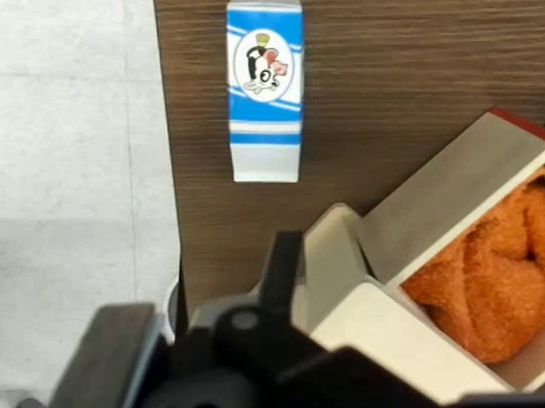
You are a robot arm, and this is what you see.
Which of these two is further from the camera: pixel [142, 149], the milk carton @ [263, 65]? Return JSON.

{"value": "pixel [142, 149]"}

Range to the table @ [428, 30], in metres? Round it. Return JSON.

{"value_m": 0.37}

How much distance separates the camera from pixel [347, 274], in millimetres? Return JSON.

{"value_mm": 342}

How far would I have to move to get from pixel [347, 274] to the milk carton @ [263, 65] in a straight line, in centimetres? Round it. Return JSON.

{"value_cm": 12}

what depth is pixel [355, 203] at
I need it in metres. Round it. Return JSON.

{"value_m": 0.41}

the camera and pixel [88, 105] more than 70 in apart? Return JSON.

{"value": false}

